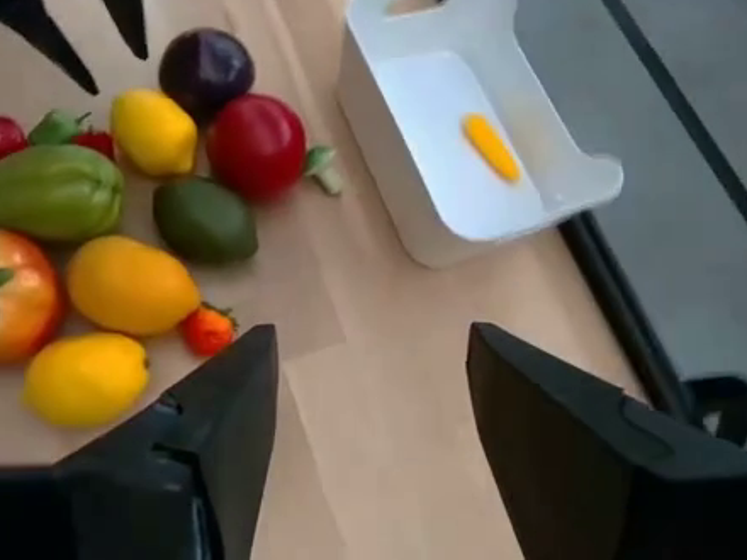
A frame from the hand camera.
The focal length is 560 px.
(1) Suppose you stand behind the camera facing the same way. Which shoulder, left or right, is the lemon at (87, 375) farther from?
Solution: right
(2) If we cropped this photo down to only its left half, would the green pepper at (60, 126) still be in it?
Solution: yes
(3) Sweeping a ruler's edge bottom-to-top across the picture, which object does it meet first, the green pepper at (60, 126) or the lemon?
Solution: the lemon
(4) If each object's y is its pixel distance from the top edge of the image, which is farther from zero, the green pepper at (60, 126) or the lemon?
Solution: the lemon
